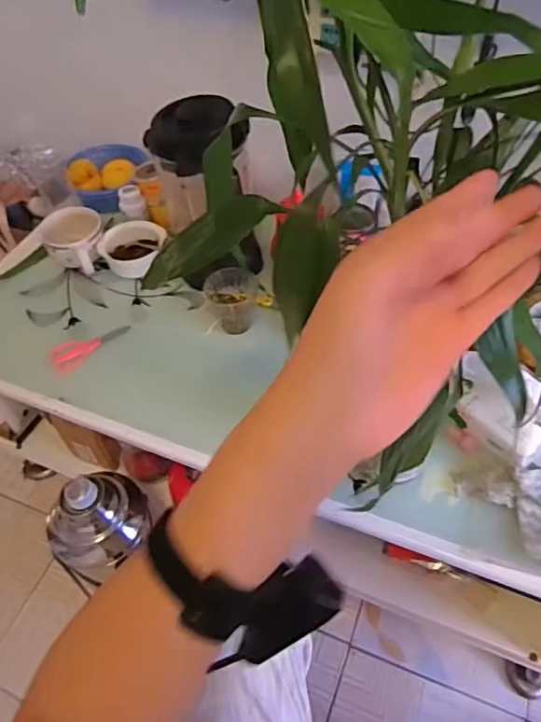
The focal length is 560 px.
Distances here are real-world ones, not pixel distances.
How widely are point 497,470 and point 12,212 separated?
1078 mm

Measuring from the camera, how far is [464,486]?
690 millimetres

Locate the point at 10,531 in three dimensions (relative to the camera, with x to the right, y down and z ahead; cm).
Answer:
(-50.9, 33.4, 110.5)

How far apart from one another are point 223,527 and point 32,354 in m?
0.698

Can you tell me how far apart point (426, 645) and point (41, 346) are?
0.812m

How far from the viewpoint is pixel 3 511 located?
3.652ft

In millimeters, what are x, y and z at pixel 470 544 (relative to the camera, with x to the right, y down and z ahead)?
(232, 212, 653)

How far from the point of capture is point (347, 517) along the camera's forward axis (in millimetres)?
684

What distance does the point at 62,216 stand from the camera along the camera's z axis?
0.988 meters

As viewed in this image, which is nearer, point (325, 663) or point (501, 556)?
point (501, 556)

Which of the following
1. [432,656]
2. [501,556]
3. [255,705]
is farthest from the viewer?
[432,656]

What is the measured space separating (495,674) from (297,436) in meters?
0.900

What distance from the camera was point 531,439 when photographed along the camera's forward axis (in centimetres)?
68.8

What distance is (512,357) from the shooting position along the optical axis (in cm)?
35.0

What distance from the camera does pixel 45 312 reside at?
945 millimetres

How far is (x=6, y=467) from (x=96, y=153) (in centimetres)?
69.0

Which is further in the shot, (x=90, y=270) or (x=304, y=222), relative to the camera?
(x=90, y=270)

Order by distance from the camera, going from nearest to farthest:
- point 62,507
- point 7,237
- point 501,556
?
point 501,556
point 62,507
point 7,237

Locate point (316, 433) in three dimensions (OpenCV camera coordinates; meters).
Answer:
(0.022, 0.035, 0.273)

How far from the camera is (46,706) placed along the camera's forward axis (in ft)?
0.972

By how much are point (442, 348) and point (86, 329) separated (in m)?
0.736

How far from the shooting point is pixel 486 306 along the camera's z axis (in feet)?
0.983

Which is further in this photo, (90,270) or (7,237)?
(7,237)
